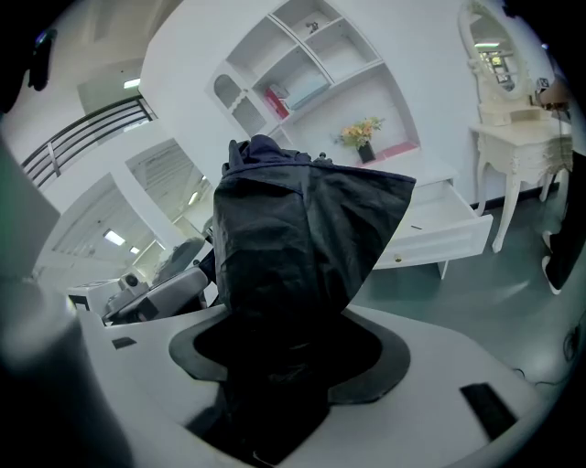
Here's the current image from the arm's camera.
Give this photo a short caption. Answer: Dark fabric item in a white furnished room
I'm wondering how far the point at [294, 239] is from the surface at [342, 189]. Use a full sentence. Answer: From the surface at [342, 189] to the point at [294, 239] it is 4.0cm.
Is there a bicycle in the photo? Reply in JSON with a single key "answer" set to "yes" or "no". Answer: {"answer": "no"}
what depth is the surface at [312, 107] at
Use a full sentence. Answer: The surface at [312, 107] has a depth from the camera of 74.0cm.
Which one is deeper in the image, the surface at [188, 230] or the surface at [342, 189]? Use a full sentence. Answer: As for the surface at [342, 189] and the surface at [188, 230], the farther away is the surface at [188, 230].
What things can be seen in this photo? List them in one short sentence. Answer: There is a dark folded fabric item, white shelves, a vase of flowers, an open drawer, a white dressing table with an oval mirror, a railing and part of a person.
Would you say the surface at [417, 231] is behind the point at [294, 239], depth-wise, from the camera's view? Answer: Yep
